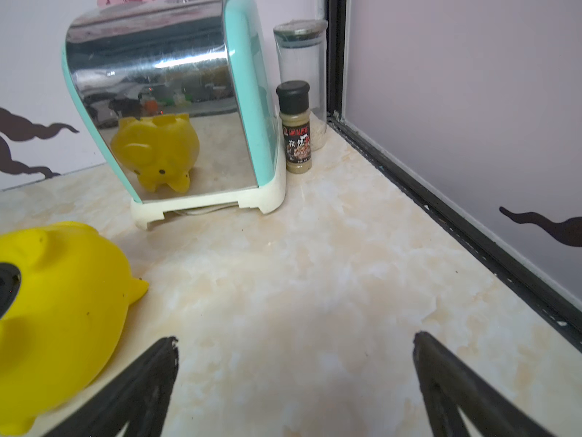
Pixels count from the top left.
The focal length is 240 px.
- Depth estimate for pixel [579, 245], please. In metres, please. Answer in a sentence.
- In this image, the depth of pixel [579, 245] is roughly 0.228 metres.
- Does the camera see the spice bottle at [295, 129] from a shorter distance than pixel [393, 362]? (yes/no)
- No
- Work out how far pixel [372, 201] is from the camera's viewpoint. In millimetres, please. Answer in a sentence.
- Relative to the camera, pixel [372, 201] sits at a depth of 298 millimetres.
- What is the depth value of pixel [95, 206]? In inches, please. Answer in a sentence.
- Pixel [95, 206] lies at roughly 13.7 inches from the camera.
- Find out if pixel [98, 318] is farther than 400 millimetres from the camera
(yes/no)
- No
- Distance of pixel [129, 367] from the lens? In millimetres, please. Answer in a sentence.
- Looking through the camera, pixel [129, 367] is about 77 millimetres away.
